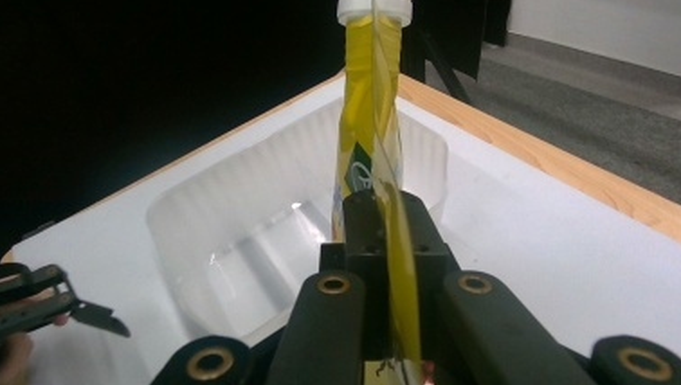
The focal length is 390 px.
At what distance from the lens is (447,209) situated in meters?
0.384

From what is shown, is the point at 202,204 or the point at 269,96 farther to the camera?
the point at 269,96

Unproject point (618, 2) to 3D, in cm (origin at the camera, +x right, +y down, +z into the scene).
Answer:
(97.3, -66.4, 136.0)

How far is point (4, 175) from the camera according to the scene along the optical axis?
1.076m

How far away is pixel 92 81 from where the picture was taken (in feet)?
3.605

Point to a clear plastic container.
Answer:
(253,245)

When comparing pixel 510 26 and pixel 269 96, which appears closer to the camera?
pixel 269 96

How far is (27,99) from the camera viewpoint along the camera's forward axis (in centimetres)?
102.7

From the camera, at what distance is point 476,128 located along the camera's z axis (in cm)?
49.4

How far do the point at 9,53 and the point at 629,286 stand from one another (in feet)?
4.261

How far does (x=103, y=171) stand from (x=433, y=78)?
4.182 ft

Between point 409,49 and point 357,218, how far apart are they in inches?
61.89

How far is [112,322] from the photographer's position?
270 millimetres

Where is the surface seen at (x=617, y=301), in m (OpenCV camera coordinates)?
(0.209, 0.082, 0.290)

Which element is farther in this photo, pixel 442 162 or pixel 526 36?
pixel 526 36

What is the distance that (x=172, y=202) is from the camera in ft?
1.126

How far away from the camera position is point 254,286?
36.4 centimetres

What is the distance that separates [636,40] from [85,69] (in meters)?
1.793
